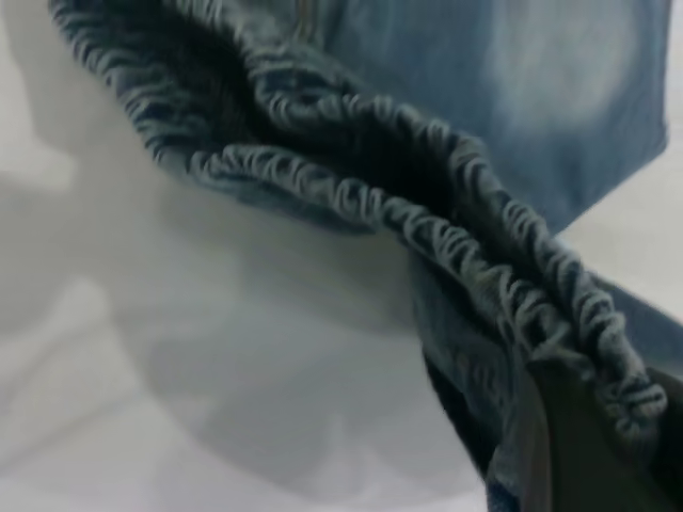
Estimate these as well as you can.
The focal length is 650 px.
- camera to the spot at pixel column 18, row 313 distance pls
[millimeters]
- about 248 mm
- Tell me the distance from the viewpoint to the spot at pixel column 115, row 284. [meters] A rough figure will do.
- about 0.27 m
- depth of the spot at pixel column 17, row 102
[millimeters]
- about 231 mm
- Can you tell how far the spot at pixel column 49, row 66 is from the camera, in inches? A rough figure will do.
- about 9 in
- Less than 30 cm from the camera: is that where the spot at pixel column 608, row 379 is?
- yes
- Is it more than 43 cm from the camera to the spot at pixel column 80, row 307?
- no
